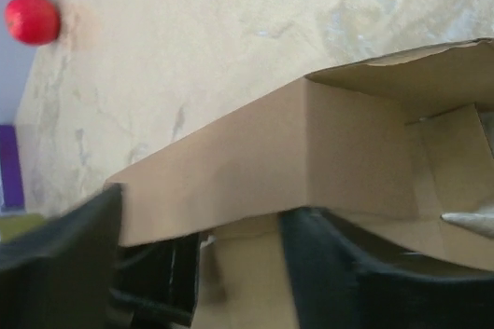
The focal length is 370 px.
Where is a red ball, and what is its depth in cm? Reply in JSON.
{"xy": [32, 16], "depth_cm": 53.9}
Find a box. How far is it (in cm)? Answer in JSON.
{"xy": [376, 140], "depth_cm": 14.0}
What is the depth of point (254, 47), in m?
0.267
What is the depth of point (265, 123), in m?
0.136
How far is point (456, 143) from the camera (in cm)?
16.8
